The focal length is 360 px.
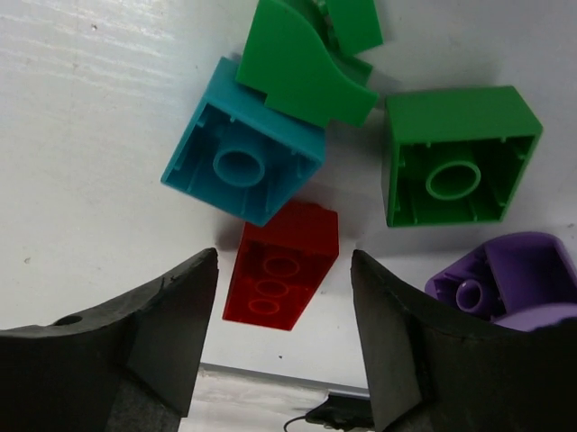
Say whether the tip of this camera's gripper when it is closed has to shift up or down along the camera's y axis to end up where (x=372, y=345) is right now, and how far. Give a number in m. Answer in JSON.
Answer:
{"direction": "down", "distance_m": 0.019}

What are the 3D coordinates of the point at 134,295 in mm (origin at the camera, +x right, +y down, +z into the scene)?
(-43, 22, 95)

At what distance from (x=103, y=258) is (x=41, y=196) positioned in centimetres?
4.2

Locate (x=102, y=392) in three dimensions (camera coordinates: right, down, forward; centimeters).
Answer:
(-3.5, 3.2, 6.3)

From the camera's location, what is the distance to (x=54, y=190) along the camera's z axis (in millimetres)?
132

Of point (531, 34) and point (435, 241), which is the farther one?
point (435, 241)

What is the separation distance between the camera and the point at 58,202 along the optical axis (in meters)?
0.137

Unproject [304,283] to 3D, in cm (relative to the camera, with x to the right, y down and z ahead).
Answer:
(0.3, 2.6, 13.2)

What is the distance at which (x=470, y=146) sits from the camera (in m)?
0.091

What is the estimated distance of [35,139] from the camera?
0.114m

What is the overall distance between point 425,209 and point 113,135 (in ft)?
0.321

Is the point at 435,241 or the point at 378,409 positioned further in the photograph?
the point at 435,241

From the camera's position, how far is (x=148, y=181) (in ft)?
0.413

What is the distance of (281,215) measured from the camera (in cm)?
12.0

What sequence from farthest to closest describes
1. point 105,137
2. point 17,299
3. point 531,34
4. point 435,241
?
point 17,299 > point 435,241 > point 105,137 > point 531,34

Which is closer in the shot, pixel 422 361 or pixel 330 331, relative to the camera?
pixel 422 361

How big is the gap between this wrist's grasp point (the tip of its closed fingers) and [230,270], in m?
0.032

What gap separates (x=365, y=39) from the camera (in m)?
0.079

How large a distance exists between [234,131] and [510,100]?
67mm

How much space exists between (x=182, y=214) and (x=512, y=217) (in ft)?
0.409

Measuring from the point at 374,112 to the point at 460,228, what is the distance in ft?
0.212

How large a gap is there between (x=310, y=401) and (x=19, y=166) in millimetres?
289

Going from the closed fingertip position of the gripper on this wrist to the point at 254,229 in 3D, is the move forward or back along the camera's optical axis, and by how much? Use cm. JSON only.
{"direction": "back", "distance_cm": 3.6}

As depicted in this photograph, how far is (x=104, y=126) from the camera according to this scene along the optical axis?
0.109m

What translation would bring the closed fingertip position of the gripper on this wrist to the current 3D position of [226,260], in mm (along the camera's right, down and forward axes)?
(-26, 3, 12)

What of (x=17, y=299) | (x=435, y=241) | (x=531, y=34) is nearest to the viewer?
(x=531, y=34)

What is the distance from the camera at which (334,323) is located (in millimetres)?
204
